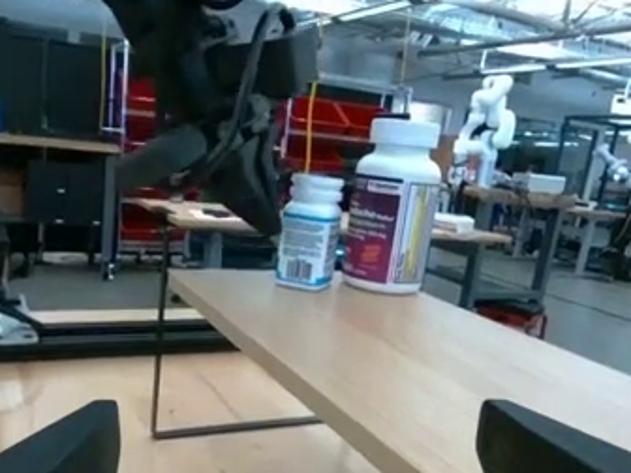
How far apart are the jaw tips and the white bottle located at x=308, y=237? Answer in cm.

34.0 centimeters

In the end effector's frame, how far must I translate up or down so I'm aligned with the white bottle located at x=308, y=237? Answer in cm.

down by 4.5 centimeters

